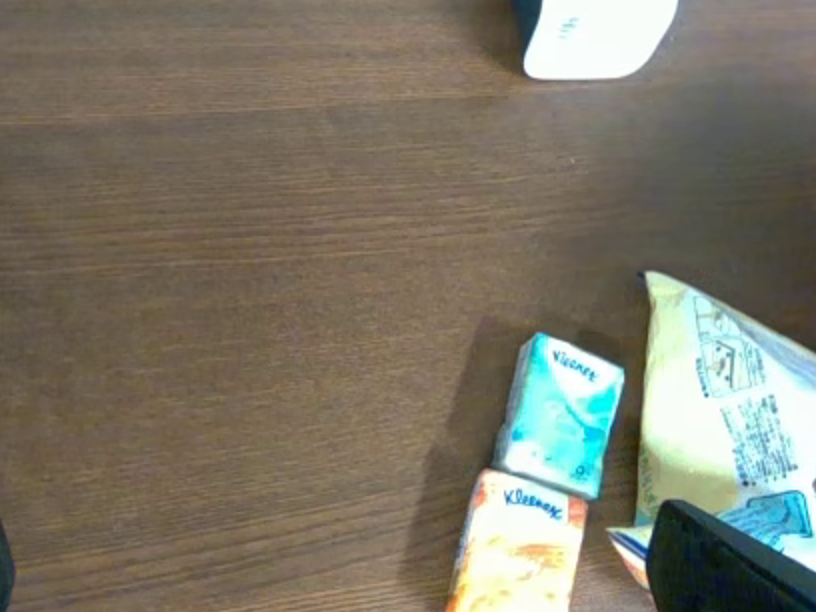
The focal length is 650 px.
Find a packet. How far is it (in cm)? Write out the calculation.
Position in the image: (525, 521)
Edges: (458, 552), (573, 579)
Apparent size = √((573 - 458)² + (579 - 552)²) = 118 px
Physical size ≈ 5.5 cm
Depth = focal length × physical size / apparent size = 650 × 5.5 / 118 = 30.3 cm
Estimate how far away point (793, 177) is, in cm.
44.2
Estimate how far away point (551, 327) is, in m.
0.382
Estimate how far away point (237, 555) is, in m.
0.320
